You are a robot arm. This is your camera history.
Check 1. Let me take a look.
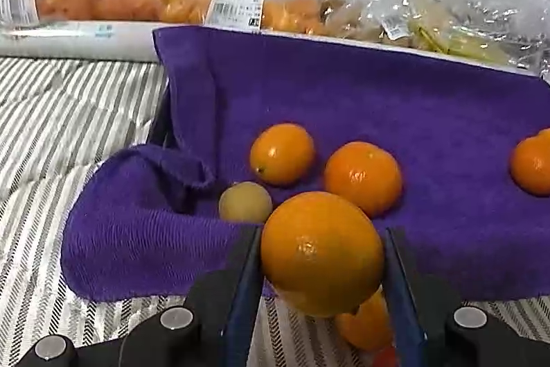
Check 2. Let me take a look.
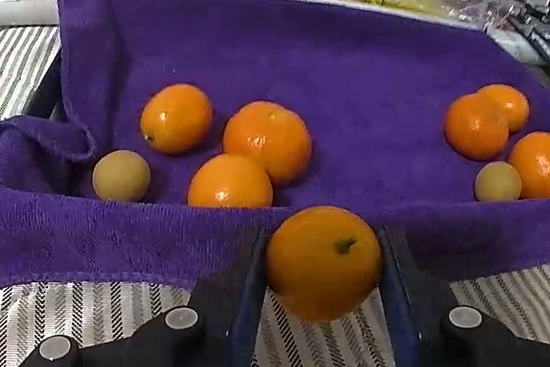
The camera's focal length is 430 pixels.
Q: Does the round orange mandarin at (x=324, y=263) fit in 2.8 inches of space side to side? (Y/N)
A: Y
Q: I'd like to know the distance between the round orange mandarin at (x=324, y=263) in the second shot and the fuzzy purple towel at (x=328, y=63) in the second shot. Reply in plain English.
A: It's about 8.8 inches.
